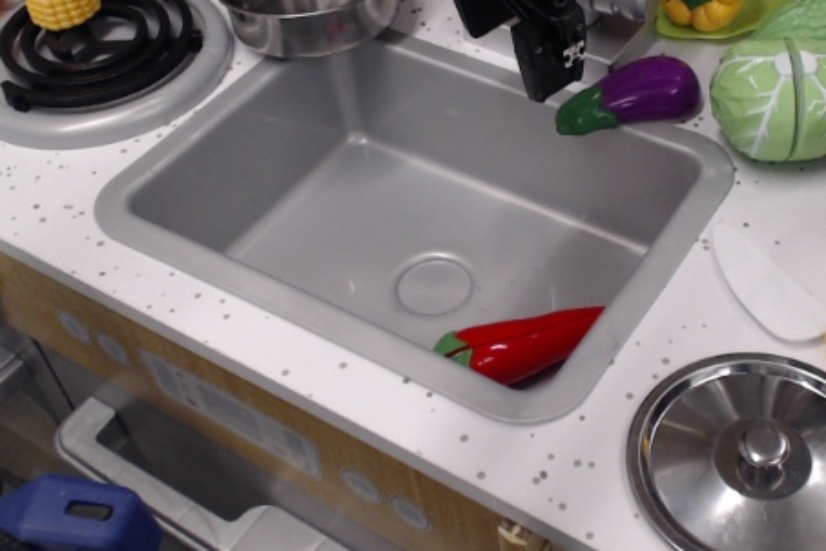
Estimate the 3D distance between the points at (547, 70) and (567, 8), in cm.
5.2
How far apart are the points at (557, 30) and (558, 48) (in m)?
0.009
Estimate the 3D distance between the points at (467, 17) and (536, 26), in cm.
7.5
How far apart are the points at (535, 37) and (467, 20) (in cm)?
7.9
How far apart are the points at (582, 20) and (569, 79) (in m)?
0.043
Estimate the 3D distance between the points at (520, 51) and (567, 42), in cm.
2.5
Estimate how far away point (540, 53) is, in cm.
45.6
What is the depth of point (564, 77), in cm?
49.2
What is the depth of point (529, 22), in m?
0.451
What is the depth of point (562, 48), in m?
0.447
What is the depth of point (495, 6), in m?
0.520
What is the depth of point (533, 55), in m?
0.455
